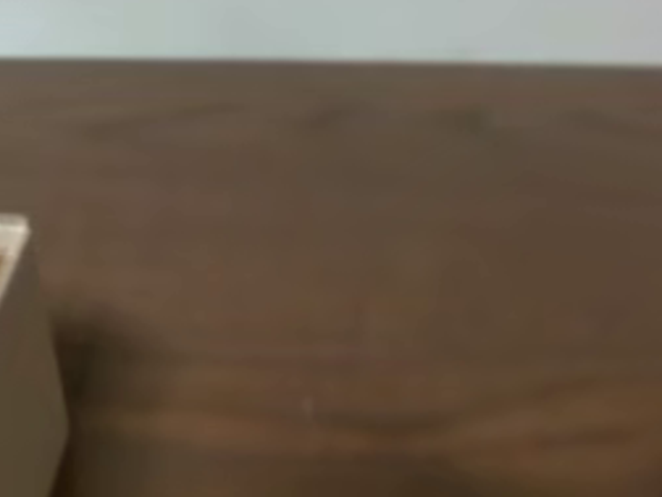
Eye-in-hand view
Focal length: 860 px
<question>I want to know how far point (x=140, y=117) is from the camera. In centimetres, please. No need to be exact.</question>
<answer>52</answer>
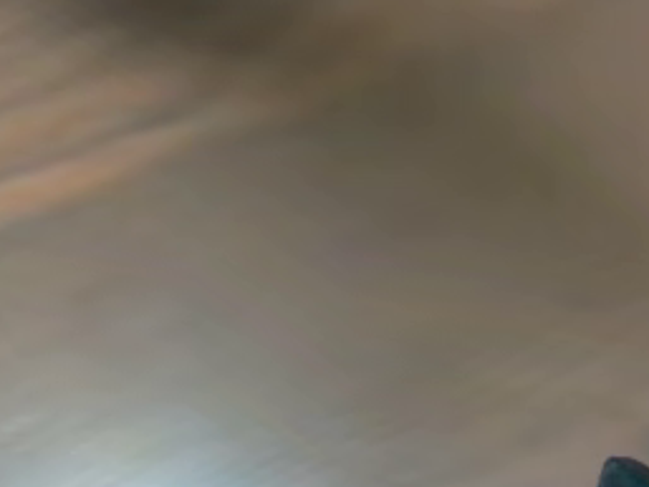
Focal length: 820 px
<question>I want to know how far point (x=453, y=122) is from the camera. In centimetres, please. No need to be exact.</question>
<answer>35</answer>
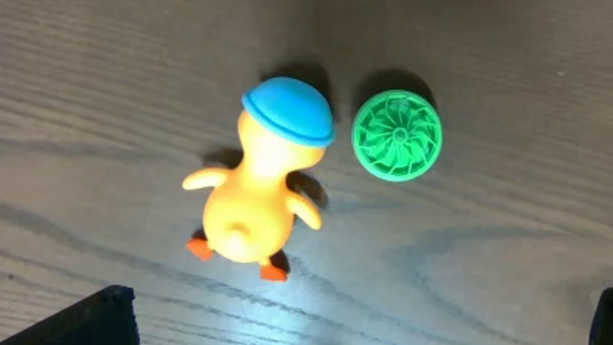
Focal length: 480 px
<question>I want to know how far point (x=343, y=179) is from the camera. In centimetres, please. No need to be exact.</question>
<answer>29</answer>
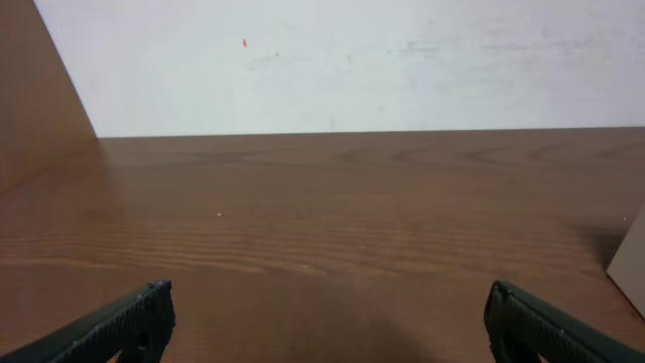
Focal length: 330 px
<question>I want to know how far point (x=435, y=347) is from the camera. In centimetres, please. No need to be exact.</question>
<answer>25</answer>
